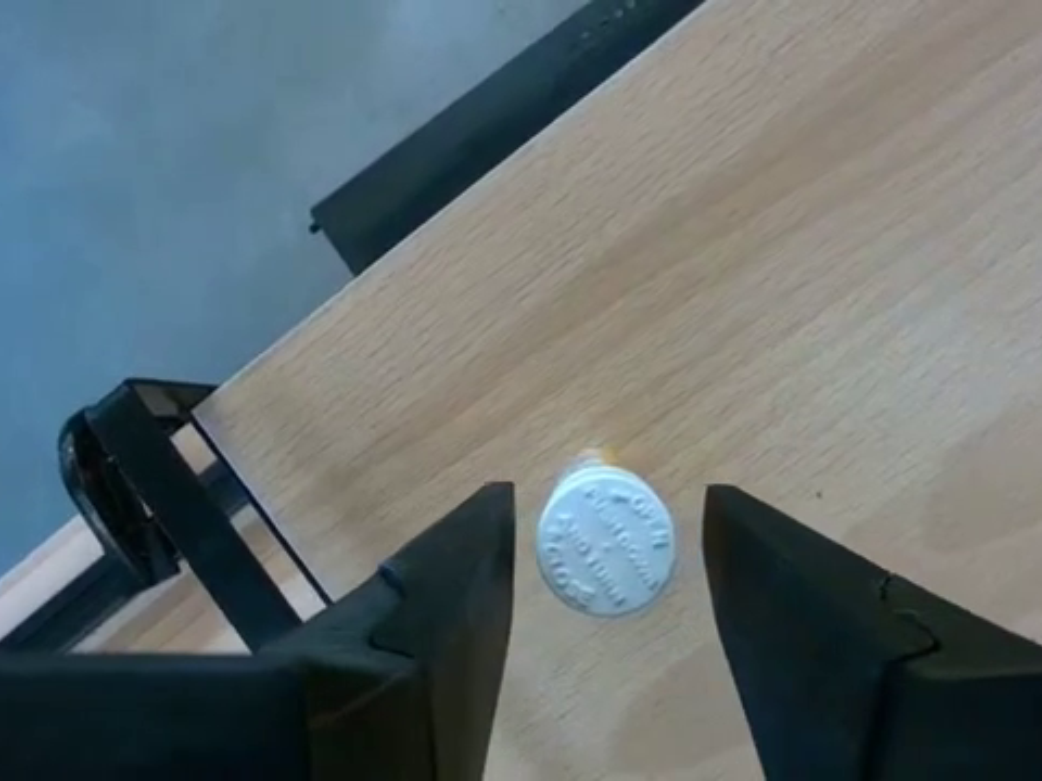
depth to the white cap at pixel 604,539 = 8.9 cm
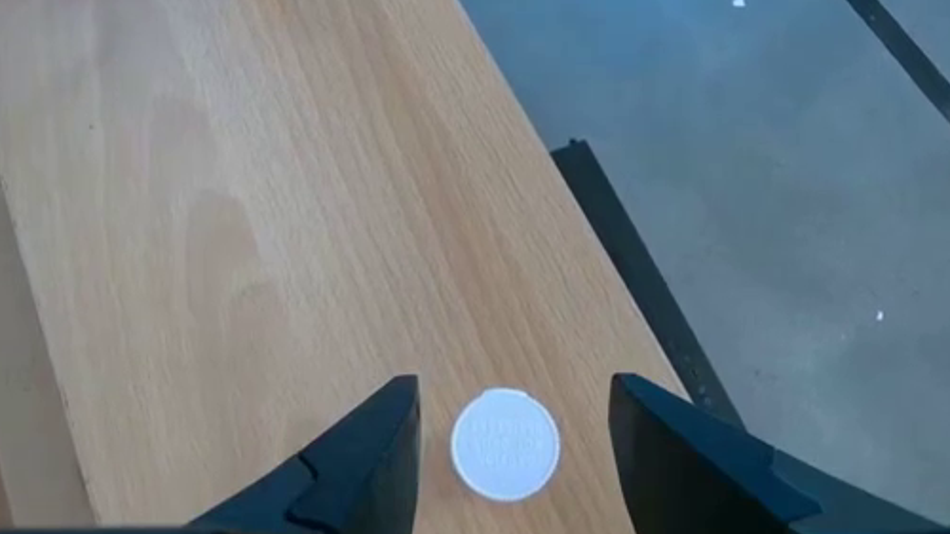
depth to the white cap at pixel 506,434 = 14.7 cm
